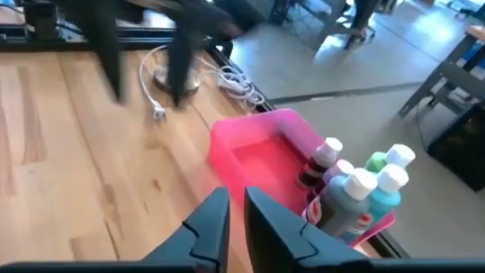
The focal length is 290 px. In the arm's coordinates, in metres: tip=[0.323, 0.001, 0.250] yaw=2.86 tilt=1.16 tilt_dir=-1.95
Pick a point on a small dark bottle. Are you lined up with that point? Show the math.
Small dark bottle: pixel (325, 157)
Where the gripper would land if lowered straight down: below the picture
Gap right in the picture: about 0.205 m
Gap up in the picture: about 0.251 m
Picture right, in the arm's axes = (cos(yaw), sin(yaw)) = (cos(2.86), sin(2.86)) = (-0.961, 0.278)
Picture up, in the arm's axes = (-sin(yaw), cos(yaw)) = (-0.278, -0.961)
Move = gap right * picture right + gap up * picture up = 0.205 * (-0.961, 0.278) + 0.251 * (-0.278, -0.961) = (-0.267, -0.184) m
Target = tip + move = (0.323, 0.001) + (-0.267, -0.184) = (0.056, -0.183) m
Distance to move = sqrt((-0.267)^2 + (-0.184)^2) = 0.324 m
Lined up (within 0.02 m)? 0.324 >= 0.02, so no
